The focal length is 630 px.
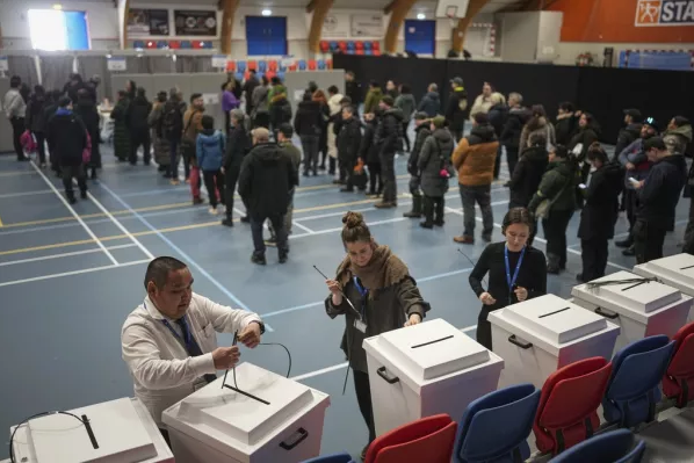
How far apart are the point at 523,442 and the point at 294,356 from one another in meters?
2.66

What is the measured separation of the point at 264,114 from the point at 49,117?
3573 millimetres

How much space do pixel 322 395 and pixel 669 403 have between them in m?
2.29

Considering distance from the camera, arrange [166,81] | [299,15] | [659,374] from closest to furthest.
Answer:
[659,374]
[166,81]
[299,15]

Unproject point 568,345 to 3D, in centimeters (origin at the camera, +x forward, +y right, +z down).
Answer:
(324, 114, 59)

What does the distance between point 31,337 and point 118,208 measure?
179 inches

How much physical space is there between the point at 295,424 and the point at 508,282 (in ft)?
6.79

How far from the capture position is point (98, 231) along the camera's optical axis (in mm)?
8930

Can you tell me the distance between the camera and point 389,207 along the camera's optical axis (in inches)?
398

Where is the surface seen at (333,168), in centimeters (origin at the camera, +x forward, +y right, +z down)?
(1249, -27, -125)

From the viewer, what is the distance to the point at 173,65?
16.4 m

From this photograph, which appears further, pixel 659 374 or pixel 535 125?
pixel 535 125

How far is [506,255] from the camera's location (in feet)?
13.7

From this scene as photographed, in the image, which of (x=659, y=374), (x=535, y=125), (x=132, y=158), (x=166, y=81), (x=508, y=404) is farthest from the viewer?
(x=166, y=81)

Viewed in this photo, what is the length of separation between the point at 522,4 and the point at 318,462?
2850 centimetres

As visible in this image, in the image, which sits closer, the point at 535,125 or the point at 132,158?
the point at 535,125

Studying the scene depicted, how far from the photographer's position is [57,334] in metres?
5.84

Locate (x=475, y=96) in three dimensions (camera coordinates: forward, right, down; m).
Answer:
(19.81, 4.05, -4.25)

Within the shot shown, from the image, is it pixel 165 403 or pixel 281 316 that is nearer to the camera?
pixel 165 403

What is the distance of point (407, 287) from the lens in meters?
3.58

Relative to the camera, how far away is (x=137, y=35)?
21916 mm

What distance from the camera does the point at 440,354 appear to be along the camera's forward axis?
9.75ft

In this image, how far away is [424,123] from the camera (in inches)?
352
